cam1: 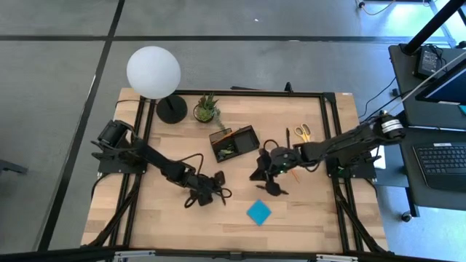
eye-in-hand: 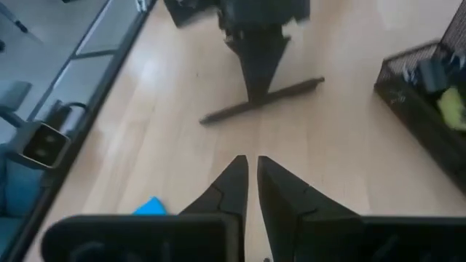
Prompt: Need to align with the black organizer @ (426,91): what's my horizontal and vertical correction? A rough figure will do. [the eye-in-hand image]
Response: right 15 centimeters / up 2 centimeters

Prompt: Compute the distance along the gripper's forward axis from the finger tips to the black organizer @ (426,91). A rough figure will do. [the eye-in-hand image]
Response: roughly 10 centimeters

